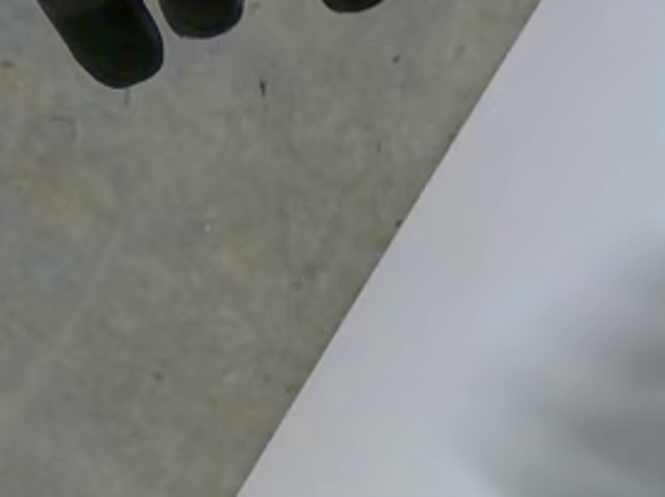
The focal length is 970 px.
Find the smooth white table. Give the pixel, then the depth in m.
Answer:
[525, 344], 0.342 m

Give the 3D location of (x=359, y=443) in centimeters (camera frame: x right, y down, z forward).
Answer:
(1.2, 8.5, 41.9)

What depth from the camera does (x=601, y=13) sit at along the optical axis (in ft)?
1.478

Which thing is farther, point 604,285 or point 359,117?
point 359,117

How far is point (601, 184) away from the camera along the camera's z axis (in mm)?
361

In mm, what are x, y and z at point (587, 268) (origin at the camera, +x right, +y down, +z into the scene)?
(90, 7, 336)

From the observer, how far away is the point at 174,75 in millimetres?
508

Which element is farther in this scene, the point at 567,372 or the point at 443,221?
the point at 443,221

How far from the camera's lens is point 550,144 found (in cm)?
42.0

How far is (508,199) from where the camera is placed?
0.425m

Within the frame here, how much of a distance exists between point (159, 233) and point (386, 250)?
11.8 cm

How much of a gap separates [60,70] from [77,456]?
7.55 inches

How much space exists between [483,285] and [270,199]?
161 mm

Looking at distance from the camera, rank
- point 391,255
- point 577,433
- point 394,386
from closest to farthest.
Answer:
1. point 577,433
2. point 394,386
3. point 391,255

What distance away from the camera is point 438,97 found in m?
0.535

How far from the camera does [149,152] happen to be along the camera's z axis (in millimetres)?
510

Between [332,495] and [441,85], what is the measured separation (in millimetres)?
237

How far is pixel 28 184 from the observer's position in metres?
0.500
